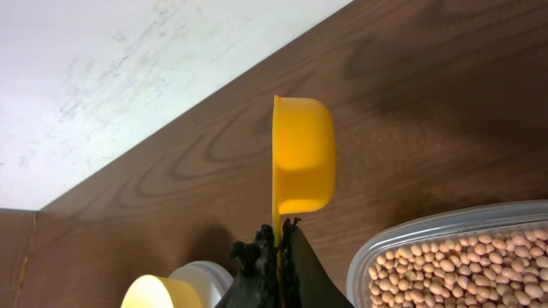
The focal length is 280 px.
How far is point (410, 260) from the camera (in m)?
0.191
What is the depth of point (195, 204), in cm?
42.4
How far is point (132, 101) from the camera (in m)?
0.456
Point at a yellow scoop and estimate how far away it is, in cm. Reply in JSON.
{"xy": [303, 133], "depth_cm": 10.3}
